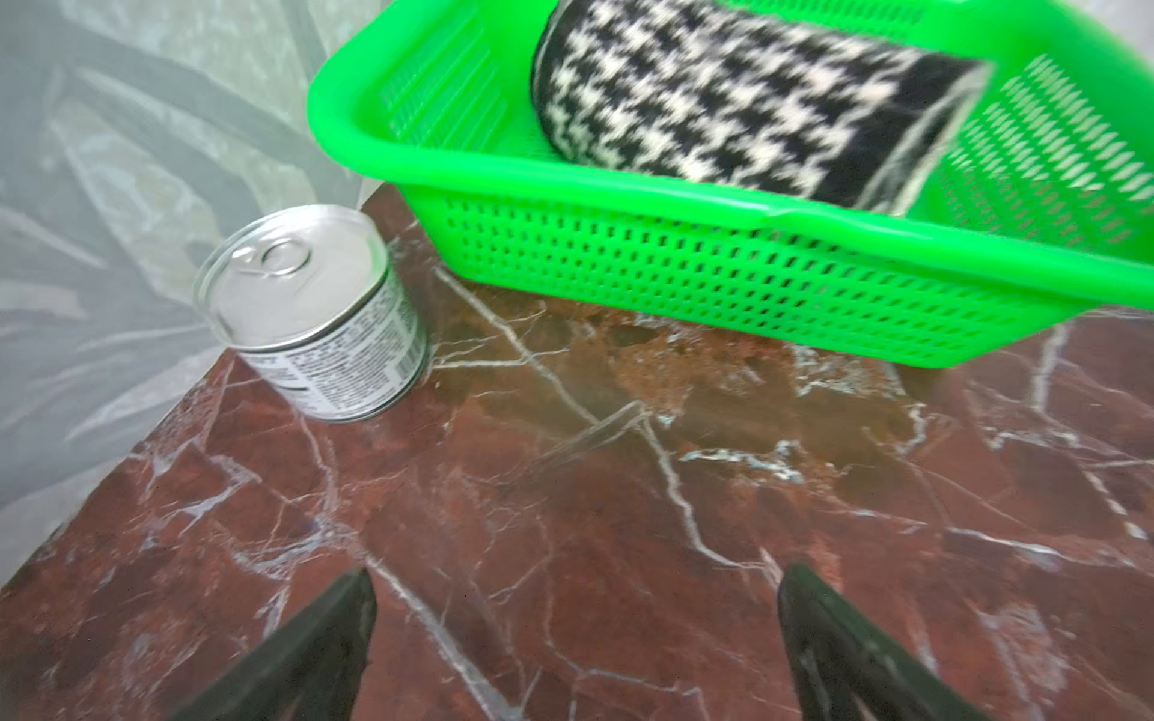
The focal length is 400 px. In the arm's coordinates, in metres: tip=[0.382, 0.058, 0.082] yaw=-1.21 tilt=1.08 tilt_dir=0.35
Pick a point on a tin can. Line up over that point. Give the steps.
Tin can: at (298, 294)
Spot straight below the gripper: (573, 616)
Offset right in the image ≈ -0.111 m
Offset up in the image ≈ 0.102 m
Image right, in the arm's axes = (cos(yaw), sin(yaw)) = (cos(-1.21), sin(-1.21)) = (0.353, -0.936)
Image up, in the arm's axes = (-sin(yaw), cos(yaw)) = (0.936, 0.353)
Move = offset right × image right + offset up × image up = -0.111 × (0.353, -0.936) + 0.102 × (0.936, 0.353) = (0.056, 0.140) m
Target = tip + move = (0.382, 0.058) + (0.056, 0.140) = (0.438, 0.198) m
Length of the move = √(0.056² + 0.140²) = 0.151 m
Already lined up (within 0.02 m)? 0.151 ≥ 0.02, so no
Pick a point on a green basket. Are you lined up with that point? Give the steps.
Green basket: at (1019, 244)
Spot straight below the gripper: (573, 616)
Offset right in the image ≈ 0.145 m
Offset up in the image ≈ 0.089 m
Image right, in the arm's axes = (cos(yaw), sin(yaw)) = (cos(-1.21), sin(-1.21)) = (0.353, -0.936)
Image up, in the arm's axes = (-sin(yaw), cos(yaw)) = (0.936, 0.353)
Move = offset right × image right + offset up × image up = 0.145 × (0.353, -0.936) + 0.089 × (0.936, 0.353) = (0.134, -0.104) m
Target = tip + move = (0.382, 0.058) + (0.134, -0.104) = (0.516, -0.046) m
Length of the move = √(0.134² + (-0.104)²) = 0.170 m
Lined up (within 0.02 m)? 0.170 ≥ 0.02, so no
